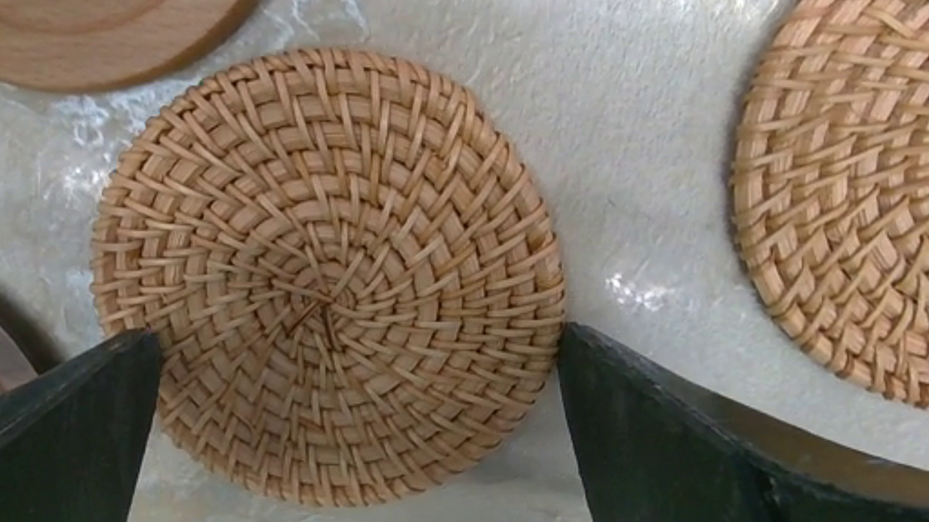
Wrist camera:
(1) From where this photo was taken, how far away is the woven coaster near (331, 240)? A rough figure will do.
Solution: Somewhere near 14cm.
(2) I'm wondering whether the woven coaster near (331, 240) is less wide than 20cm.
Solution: Yes
